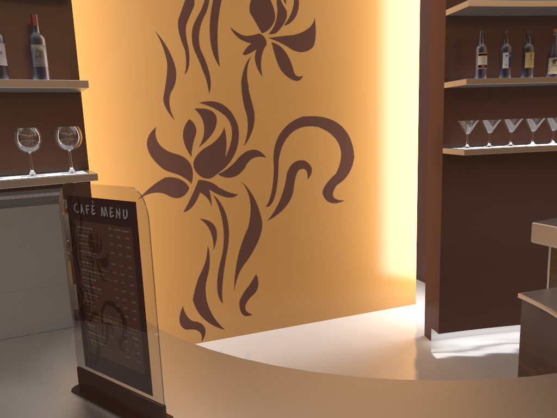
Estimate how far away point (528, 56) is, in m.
3.021
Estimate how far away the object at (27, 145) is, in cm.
221.9
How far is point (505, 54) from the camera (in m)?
2.994
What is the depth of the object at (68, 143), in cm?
229.9
